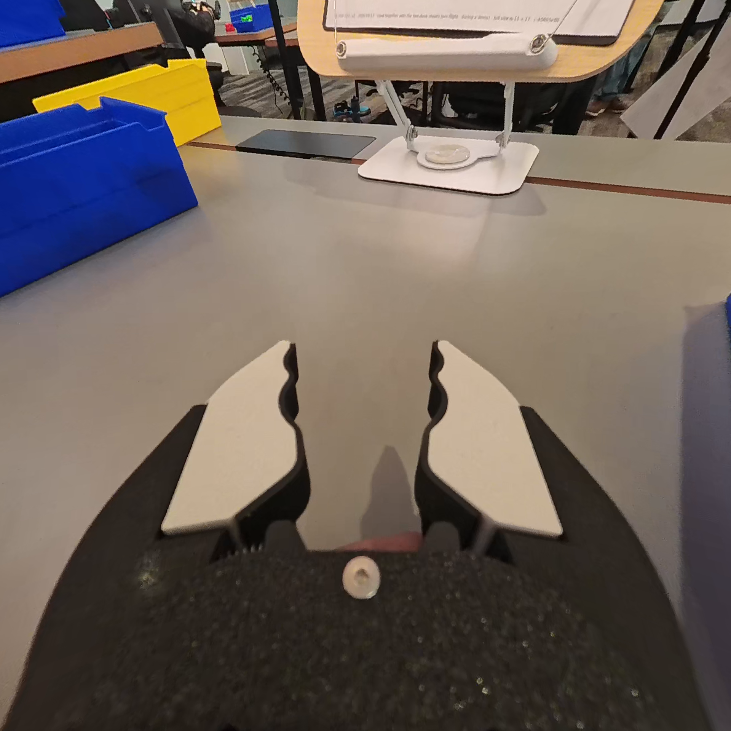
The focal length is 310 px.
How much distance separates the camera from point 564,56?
0.860 feet

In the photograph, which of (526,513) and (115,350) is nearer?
(526,513)

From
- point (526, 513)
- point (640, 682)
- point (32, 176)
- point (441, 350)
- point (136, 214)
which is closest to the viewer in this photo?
point (640, 682)

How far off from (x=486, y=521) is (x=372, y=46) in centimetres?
42.1

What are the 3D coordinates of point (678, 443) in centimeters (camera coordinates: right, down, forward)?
(18.0, 4.5, 17.7)

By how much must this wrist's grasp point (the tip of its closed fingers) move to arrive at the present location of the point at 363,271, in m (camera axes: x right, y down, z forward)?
(-0.002, -0.084, 0.161)

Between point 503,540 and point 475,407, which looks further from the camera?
point 475,407

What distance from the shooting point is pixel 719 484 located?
0.16 meters

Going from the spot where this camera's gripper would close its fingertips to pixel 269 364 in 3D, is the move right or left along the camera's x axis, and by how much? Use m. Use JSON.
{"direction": "left", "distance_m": 0.033}

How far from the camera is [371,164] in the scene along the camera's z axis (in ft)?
1.50

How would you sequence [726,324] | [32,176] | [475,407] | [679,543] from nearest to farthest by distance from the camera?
[475,407] < [679,543] < [726,324] < [32,176]

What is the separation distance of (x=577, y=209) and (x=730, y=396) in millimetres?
241

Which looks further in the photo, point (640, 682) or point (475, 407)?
point (475, 407)

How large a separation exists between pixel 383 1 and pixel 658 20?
3627 millimetres

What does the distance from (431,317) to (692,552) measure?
198 millimetres

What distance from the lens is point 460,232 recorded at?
33.1 centimetres

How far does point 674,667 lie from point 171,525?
8.4cm

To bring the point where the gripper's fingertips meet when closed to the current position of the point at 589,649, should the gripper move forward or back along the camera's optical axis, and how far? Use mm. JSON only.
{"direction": "back", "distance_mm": 102}

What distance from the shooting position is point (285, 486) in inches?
2.67

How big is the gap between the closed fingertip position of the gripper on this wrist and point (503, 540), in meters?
0.10

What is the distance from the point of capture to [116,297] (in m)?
0.32

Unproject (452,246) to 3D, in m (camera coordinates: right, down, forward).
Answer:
(0.091, -0.124, 0.318)

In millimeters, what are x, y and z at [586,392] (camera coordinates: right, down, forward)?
(145, 18, 202)

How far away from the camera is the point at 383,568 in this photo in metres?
0.05

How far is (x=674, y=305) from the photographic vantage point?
24.0cm

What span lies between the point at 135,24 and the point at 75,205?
24.37 inches

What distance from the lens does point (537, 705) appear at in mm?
38
